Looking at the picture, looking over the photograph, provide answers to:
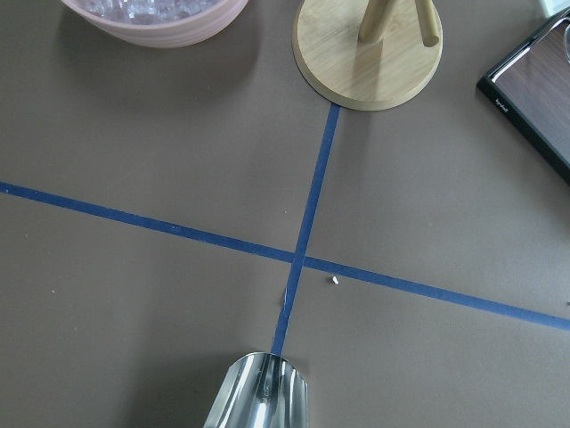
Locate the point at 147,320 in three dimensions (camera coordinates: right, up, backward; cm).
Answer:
(-12.8, -10.0, -38.1)

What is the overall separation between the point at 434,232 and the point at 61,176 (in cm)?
36.3

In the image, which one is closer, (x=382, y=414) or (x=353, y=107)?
(x=382, y=414)

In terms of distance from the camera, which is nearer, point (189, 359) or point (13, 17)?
point (189, 359)

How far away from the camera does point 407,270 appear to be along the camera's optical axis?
0.390 metres

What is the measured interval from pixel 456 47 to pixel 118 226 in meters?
0.382

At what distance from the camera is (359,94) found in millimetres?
401

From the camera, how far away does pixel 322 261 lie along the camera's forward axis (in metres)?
0.390

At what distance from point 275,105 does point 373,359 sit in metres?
0.260

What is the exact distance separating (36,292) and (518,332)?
452 millimetres

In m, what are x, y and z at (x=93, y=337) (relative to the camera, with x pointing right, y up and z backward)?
(-0.177, -0.115, -0.378)

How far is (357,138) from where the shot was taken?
407 mm

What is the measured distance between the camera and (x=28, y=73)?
411mm

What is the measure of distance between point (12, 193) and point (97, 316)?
0.476ft

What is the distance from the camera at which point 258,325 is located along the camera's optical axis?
382 mm

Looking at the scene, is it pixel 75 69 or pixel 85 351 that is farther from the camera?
pixel 75 69

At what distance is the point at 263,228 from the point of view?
39.4cm

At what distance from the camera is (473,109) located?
0.413 m

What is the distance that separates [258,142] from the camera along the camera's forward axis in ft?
1.329

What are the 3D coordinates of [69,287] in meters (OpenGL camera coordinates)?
(-0.202, -0.070, -0.383)

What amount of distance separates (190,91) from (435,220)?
273 millimetres
